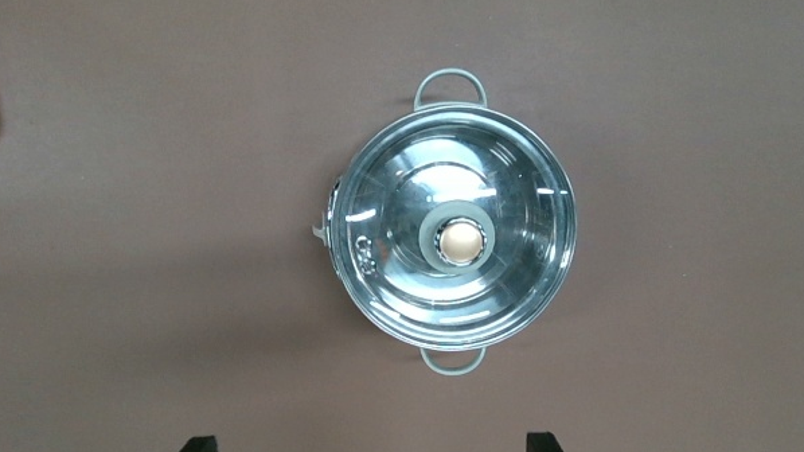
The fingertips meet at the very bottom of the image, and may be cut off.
> The gripper needs to line up with the pot at pixel column 451, row 241; what side-to-side move does that take, in centimetres?
right 5.0 cm
> If the end effector travels 50 cm straight along where it's pointed, does it stop short of the pot at pixel column 451, row 241? True or false?
false
> Identify whether the end effector should move up or down in the wrist image to point at the pot at pixel column 451, row 241.
up
